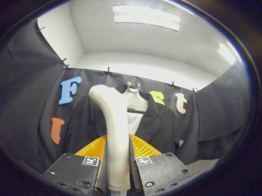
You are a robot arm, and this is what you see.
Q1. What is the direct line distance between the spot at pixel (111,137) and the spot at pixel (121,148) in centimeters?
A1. 2.3

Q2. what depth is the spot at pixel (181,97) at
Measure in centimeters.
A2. 95.1

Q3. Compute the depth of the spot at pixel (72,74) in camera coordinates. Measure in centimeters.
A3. 83.9

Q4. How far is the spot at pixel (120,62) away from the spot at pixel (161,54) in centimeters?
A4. 112.4

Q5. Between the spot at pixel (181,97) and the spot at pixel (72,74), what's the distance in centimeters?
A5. 134.9

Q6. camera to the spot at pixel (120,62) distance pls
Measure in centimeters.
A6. 170.8

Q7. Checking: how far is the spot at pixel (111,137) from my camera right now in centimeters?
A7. 10.3

